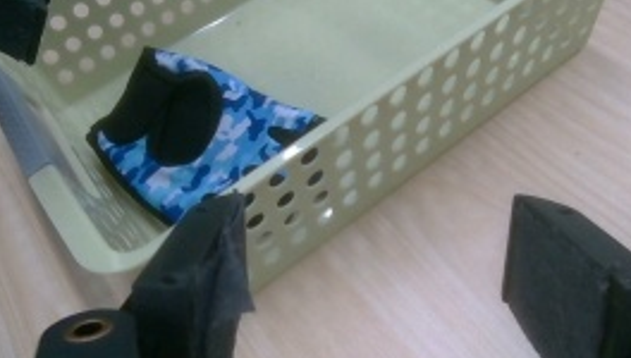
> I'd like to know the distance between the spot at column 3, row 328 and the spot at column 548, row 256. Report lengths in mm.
268mm
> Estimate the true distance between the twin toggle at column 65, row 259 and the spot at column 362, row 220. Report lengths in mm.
no twin toggle visible
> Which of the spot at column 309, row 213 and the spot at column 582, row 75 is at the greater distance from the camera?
the spot at column 582, row 75
